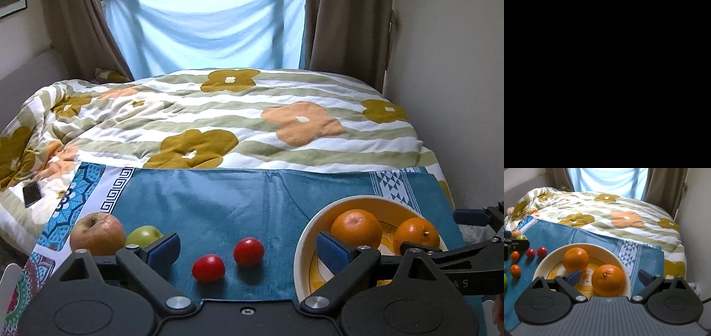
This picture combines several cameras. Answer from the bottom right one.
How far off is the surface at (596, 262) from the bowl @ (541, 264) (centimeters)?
My estimate is 13 cm.
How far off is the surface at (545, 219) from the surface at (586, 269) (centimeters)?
My estimate is 80 cm.
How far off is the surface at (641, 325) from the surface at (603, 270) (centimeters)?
My estimate is 13 cm.
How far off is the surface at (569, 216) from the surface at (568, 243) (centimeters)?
My estimate is 57 cm.
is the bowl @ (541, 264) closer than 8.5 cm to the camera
Nope.
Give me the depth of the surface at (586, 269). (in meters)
0.21 m.
